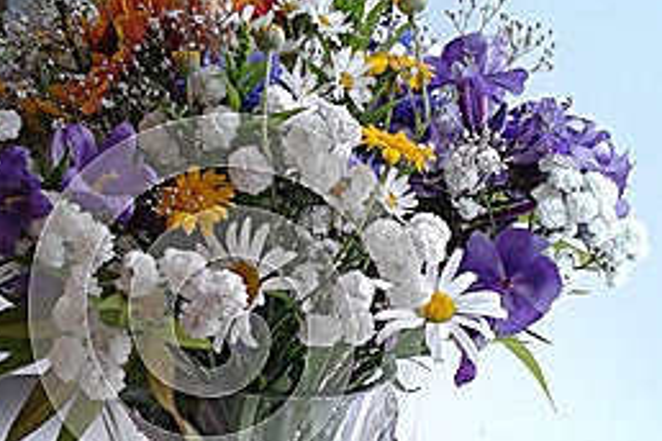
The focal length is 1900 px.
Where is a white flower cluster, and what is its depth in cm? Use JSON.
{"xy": [75, 306], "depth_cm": 93.4}
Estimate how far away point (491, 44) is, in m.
1.041
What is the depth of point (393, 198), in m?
0.957
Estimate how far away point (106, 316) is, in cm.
94.4
